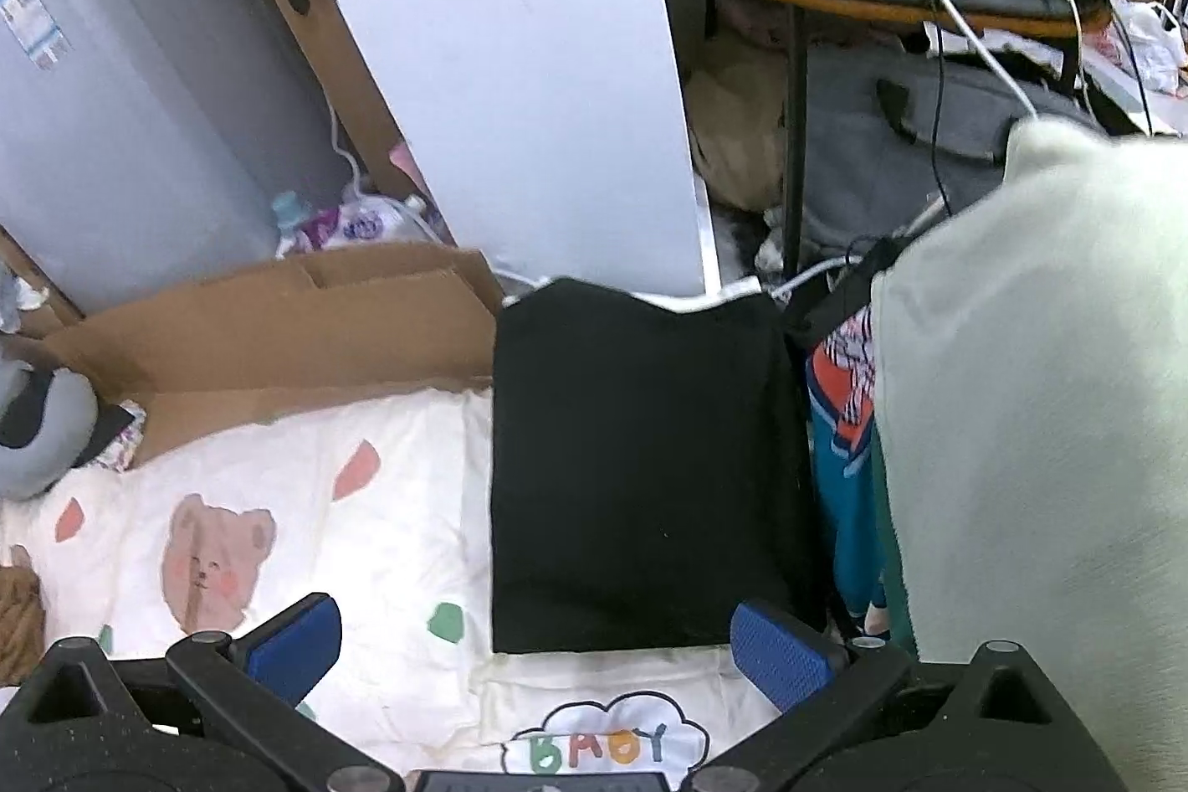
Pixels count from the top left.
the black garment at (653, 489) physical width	26.8 centimetres
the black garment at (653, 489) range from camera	49.6 centimetres
